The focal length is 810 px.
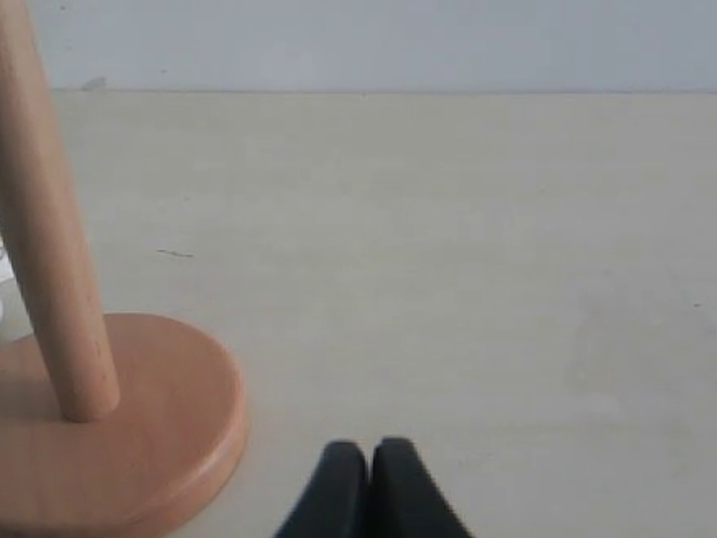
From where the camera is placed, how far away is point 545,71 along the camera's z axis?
646 millimetres

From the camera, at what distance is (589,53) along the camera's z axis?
0.635m

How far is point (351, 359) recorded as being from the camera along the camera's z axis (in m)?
0.397

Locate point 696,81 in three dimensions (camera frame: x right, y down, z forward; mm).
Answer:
(268, -149, 644)

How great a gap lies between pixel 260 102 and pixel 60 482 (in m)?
0.405

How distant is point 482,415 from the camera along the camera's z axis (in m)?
0.363

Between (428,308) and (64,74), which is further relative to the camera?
(64,74)

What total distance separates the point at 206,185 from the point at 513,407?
27.4cm

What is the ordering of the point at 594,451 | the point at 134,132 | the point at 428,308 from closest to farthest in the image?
the point at 594,451, the point at 428,308, the point at 134,132

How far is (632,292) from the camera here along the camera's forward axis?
43.7 cm

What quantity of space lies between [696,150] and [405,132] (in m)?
0.208

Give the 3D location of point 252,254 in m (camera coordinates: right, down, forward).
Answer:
(-0.062, -0.009, 0.476)

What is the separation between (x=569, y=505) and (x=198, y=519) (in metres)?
0.148

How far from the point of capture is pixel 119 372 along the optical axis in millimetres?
363

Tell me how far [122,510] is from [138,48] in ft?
1.461

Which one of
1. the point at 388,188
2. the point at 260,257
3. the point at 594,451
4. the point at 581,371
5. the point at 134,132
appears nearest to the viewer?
the point at 594,451

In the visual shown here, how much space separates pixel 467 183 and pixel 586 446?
237 mm

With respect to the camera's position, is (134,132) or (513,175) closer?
(513,175)

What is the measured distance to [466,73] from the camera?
65.0 centimetres

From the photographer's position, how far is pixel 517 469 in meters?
0.337

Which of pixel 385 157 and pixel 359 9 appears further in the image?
pixel 359 9

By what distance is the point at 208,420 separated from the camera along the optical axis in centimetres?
33.9

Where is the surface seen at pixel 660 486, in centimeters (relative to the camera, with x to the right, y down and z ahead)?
(12.3, 8.9, 32.9)
